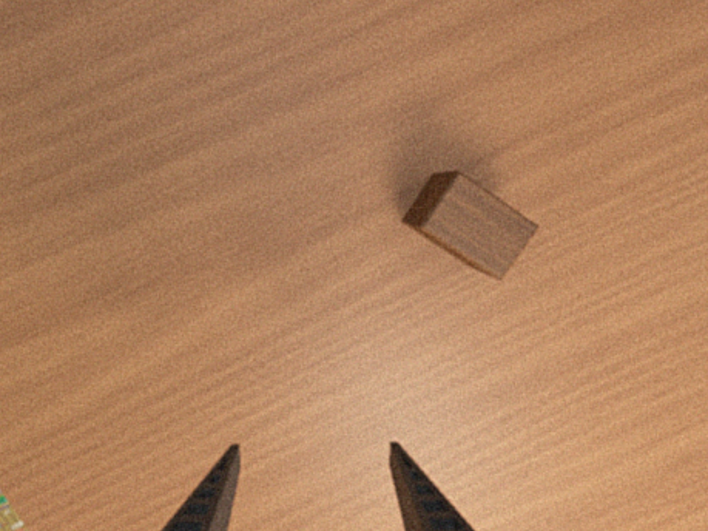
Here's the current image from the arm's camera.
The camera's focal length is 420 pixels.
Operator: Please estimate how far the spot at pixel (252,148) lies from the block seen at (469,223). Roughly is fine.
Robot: approx. 11 centimetres
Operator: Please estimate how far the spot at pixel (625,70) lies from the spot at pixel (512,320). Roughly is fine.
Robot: approx. 14 centimetres
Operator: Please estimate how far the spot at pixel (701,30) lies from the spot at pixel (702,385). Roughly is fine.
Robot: approx. 19 centimetres
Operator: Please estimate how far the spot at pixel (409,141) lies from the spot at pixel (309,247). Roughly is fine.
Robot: approx. 7 centimetres
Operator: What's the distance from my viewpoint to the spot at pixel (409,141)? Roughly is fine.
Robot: approx. 22 centimetres
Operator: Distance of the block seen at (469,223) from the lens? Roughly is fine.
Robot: approx. 19 centimetres
